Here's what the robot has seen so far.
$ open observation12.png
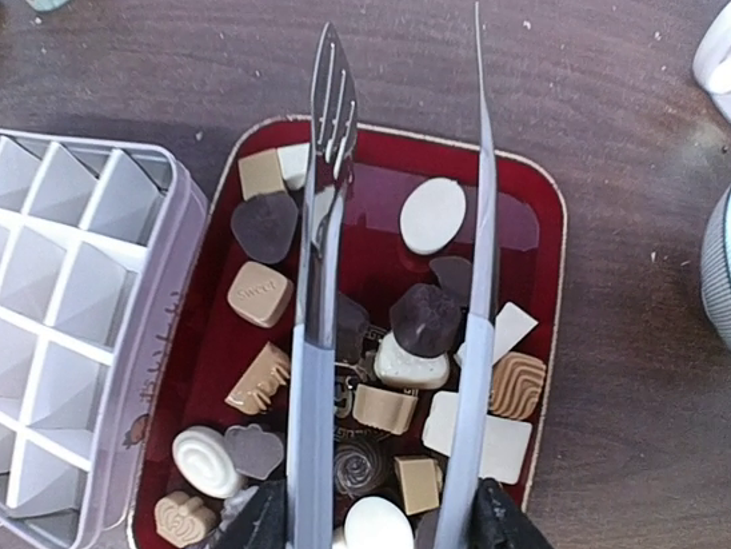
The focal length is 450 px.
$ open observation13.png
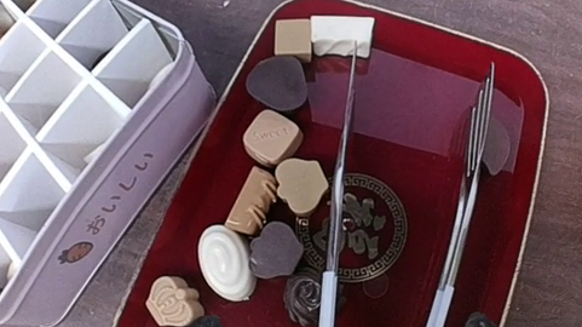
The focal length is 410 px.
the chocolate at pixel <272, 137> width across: 0.027 m.
